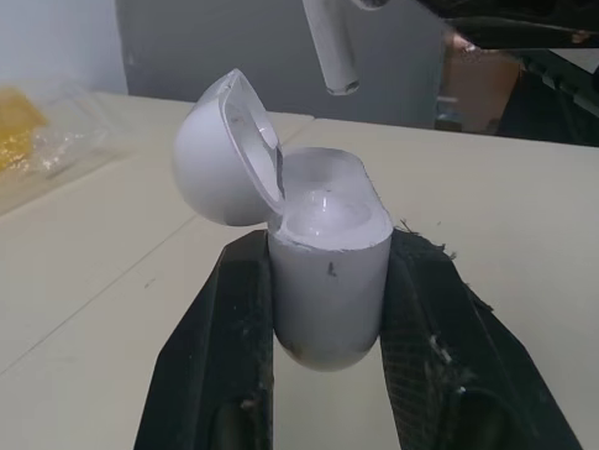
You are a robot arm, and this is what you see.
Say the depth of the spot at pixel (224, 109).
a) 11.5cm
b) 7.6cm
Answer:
b)
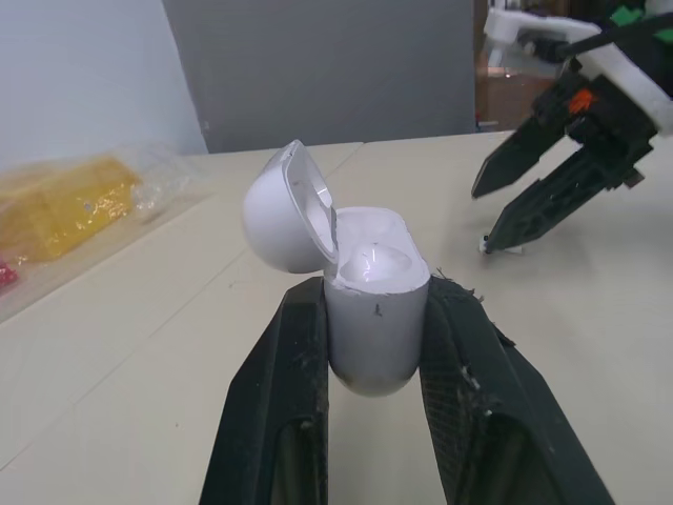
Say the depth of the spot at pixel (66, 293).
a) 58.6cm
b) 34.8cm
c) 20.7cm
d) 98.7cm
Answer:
b)
